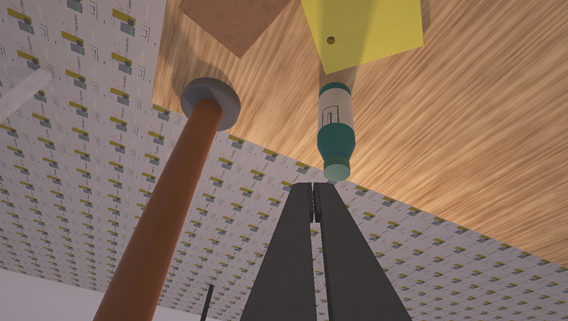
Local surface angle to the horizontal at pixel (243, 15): 0 deg
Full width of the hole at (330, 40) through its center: 1.0 cm
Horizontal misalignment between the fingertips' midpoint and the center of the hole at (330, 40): 7.2 cm
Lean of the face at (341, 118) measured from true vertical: 0 deg
